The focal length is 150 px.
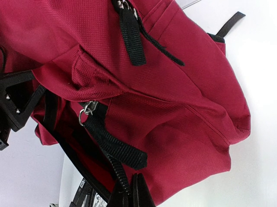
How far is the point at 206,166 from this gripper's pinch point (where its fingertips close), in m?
0.083

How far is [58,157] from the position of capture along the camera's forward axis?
1.937 ft

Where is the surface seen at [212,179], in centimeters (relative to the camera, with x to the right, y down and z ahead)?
(12.4, 12.3, 19.8)

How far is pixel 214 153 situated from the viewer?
13.5 cm

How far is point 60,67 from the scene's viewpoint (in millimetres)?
122

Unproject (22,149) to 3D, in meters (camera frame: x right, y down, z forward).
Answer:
(-0.472, 0.194, 0.482)

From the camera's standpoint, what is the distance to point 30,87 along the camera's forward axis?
0.158 metres

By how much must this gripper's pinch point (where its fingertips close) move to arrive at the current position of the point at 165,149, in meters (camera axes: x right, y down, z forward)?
(0.024, -0.011, 0.031)

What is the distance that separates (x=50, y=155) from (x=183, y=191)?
1.917ft

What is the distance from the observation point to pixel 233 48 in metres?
0.253

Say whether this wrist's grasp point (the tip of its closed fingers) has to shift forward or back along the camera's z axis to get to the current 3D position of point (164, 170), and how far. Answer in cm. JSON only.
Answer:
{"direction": "forward", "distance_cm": 3.3}

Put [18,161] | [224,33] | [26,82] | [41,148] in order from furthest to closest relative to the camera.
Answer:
[41,148]
[18,161]
[224,33]
[26,82]

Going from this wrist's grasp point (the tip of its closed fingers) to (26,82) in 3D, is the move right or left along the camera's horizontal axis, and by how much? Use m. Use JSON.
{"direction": "left", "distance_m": 0.140}

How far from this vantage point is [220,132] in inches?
5.33

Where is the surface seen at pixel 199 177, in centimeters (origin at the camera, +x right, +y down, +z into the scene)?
(6.7, 7.7, 13.4)

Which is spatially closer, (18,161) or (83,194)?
(83,194)

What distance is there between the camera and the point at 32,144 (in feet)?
1.708

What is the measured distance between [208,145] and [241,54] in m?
0.223

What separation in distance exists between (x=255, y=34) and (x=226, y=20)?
0.309ft

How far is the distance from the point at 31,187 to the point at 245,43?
851mm

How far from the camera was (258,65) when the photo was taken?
20.4 cm

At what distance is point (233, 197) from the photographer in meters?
0.160

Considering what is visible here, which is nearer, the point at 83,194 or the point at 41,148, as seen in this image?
the point at 83,194

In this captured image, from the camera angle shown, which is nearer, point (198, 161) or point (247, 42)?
point (198, 161)

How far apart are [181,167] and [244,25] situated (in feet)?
1.105

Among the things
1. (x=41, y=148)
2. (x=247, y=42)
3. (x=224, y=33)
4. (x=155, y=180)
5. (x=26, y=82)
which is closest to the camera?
(x=155, y=180)

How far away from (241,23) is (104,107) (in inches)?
14.12
